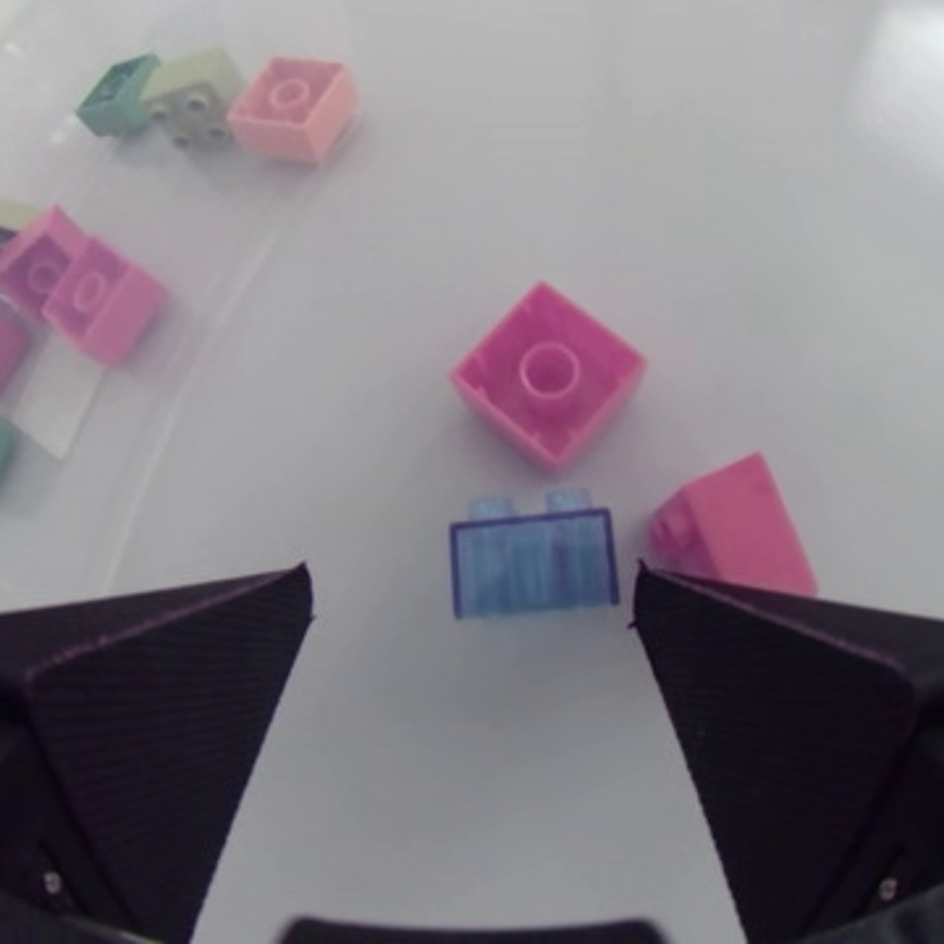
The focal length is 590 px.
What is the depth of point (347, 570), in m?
0.144
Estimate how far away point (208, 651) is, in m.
0.069
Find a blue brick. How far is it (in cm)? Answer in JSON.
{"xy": [536, 562], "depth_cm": 11.1}
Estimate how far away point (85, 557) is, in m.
0.157
